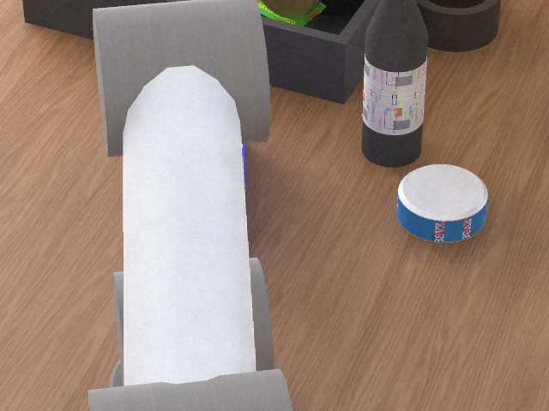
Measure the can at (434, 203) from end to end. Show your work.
Real size ≈ 8.4 cm
Edge pixels: (397, 203), (486, 203)
Size in the image = 486 − 397 = 89 px
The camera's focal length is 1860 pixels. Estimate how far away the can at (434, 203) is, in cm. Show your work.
Depth = focal length × real size / size in the image = 1860 × 8.4 / 89 = 175.6 cm
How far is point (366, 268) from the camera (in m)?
1.722
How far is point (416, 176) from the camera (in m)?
1.772
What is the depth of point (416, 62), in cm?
176.8
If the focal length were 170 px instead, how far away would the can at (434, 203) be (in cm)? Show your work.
Depth = focal length × real size / size in the image = 170 × 8.4 / 89 = 16.0 cm
